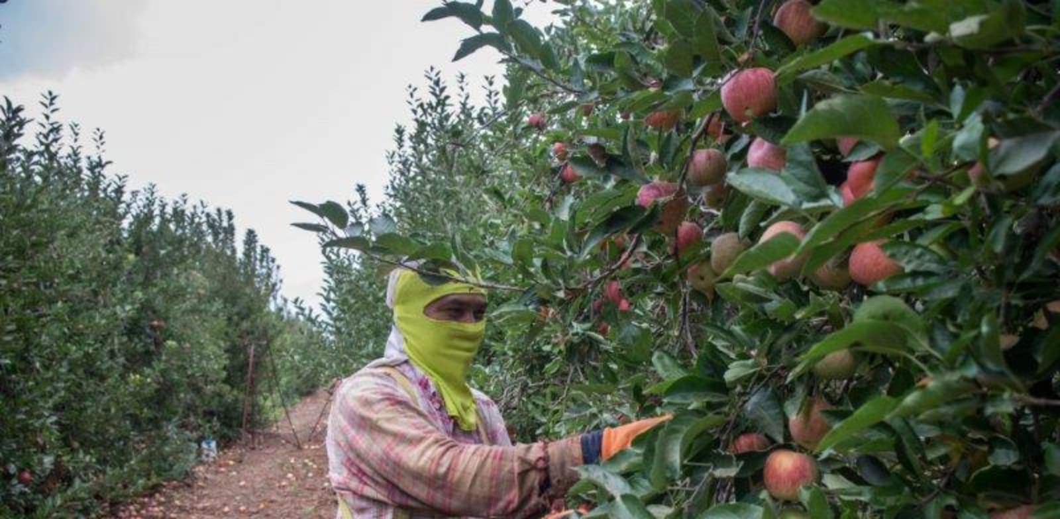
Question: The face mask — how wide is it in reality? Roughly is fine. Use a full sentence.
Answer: In reality, the face mask is 0.2 m wide.

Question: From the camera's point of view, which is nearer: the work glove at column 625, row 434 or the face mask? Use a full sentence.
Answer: Comparing the work glove at column 625, row 434 with the face mask, the nearer to the camera is the work glove.

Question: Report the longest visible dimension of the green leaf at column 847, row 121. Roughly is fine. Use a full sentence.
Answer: The estimated length of the green leaf at column 847, row 121 is 0.1 m.

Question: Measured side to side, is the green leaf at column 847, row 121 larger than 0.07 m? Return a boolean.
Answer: false

